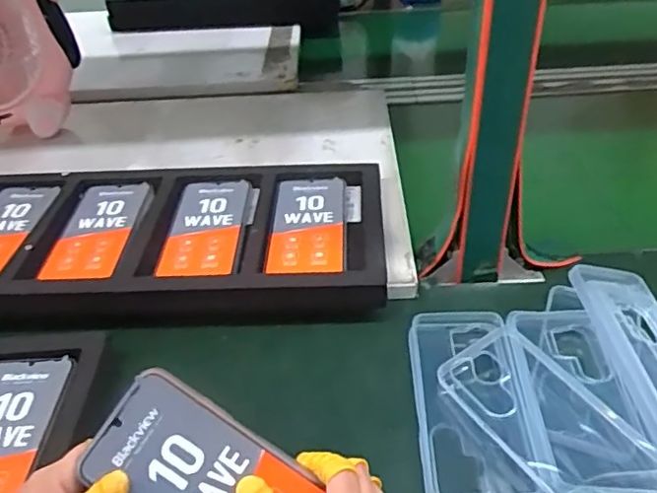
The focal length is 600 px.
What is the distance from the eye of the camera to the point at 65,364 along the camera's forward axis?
0.52m

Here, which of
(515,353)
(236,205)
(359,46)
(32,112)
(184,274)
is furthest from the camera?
(359,46)

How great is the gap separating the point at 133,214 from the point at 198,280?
6.33 inches

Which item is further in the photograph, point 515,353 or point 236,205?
point 236,205

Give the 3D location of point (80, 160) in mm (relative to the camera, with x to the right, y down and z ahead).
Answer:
(-343, -119, 825)

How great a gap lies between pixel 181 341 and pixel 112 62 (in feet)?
2.52

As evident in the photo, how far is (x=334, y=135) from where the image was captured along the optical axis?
2.726 feet

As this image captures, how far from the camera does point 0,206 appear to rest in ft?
2.23

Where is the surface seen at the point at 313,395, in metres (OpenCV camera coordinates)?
(-0.012, 0.125, 0.498)

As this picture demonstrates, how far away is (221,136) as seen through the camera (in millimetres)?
853

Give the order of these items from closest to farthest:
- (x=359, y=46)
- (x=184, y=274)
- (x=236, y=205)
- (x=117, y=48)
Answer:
1. (x=184, y=274)
2. (x=236, y=205)
3. (x=117, y=48)
4. (x=359, y=46)

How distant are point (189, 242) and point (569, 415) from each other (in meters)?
0.39

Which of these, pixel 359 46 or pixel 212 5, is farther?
pixel 359 46

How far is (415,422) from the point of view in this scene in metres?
0.47

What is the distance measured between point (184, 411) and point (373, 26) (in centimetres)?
122.1

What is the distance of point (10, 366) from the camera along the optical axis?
0.52 m

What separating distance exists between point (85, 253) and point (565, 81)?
80.5 centimetres

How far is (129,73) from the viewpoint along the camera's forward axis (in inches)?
42.54

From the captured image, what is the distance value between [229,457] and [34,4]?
2.291ft

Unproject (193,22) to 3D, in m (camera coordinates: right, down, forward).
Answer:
(-0.281, -0.466, 1.241)

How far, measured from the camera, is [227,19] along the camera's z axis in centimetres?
123.5

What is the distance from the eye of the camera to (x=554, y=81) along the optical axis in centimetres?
98.3

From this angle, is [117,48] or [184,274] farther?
[117,48]
